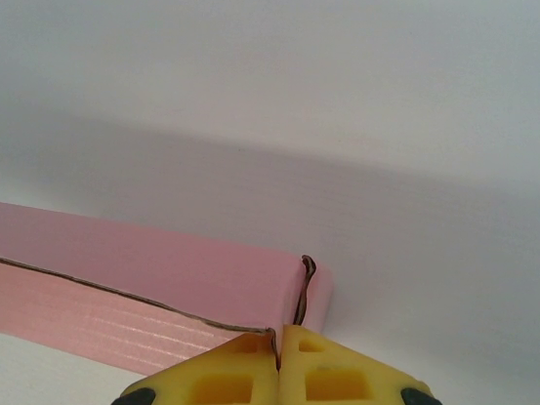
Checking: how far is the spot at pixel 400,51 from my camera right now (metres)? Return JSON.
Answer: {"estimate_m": 0.236}
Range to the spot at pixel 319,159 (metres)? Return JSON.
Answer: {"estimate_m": 0.223}
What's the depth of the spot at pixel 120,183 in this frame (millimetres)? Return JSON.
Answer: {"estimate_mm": 244}
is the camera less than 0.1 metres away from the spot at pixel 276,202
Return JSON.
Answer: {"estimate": false}
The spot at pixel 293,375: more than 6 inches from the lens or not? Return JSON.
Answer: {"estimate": false}
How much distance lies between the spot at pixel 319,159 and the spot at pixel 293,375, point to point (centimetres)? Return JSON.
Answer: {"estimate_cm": 16.6}
